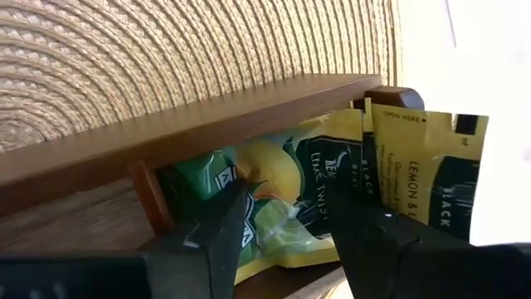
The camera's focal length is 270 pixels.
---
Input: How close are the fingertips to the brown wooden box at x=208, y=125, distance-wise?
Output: 47 mm
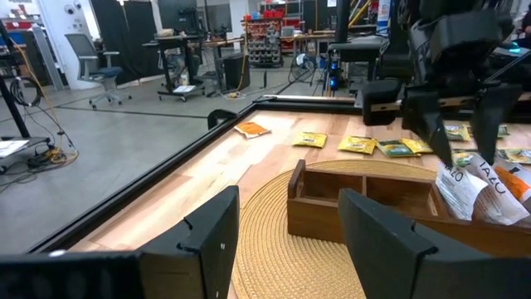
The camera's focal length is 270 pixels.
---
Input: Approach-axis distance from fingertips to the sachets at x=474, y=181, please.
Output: 139 mm
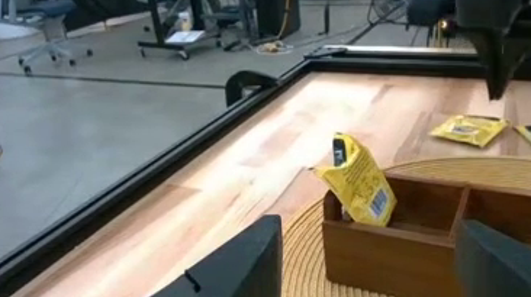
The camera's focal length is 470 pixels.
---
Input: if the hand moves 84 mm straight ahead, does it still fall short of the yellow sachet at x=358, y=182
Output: yes
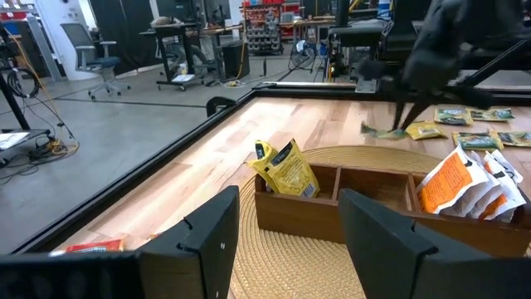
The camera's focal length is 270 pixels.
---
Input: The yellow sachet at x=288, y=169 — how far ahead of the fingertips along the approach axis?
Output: 168 mm
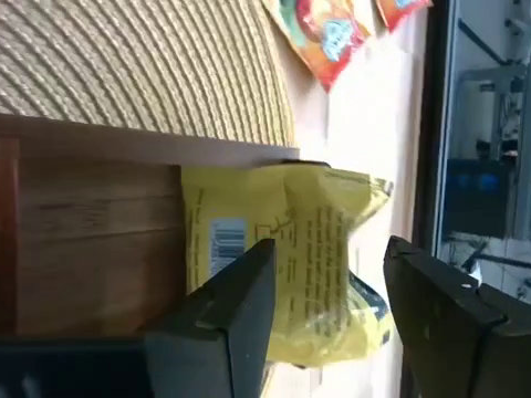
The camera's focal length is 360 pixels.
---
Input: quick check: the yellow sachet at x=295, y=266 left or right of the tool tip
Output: left
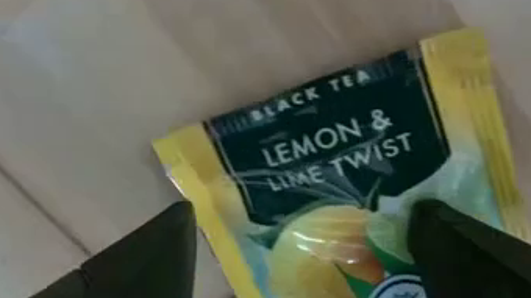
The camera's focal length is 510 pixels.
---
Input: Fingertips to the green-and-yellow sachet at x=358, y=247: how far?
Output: 9 mm
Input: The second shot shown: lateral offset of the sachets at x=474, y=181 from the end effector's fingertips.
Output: right: 193 mm
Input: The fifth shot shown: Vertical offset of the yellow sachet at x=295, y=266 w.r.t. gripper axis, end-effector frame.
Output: down: 5 mm
